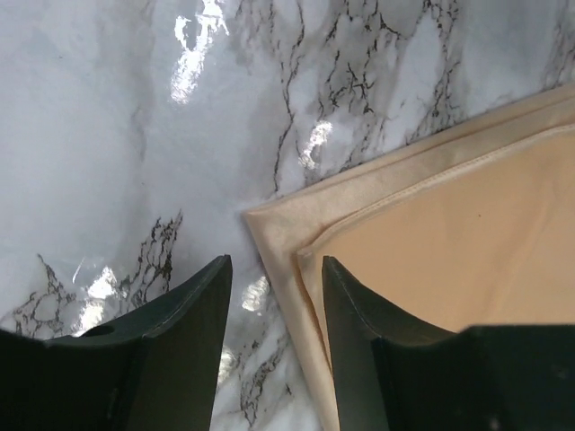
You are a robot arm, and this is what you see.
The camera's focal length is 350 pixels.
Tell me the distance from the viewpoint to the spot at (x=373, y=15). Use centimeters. I'd estimate 17.1 cm.
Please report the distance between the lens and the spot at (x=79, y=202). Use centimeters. That's 14.4 cm.
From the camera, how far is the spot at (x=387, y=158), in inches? The camera is 7.4 in from the spot at (x=387, y=158).
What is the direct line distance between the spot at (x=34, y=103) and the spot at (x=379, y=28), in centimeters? Looks like 15.6 cm.
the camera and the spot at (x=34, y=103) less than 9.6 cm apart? no
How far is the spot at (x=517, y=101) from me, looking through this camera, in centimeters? Estimated at 21.1 cm.
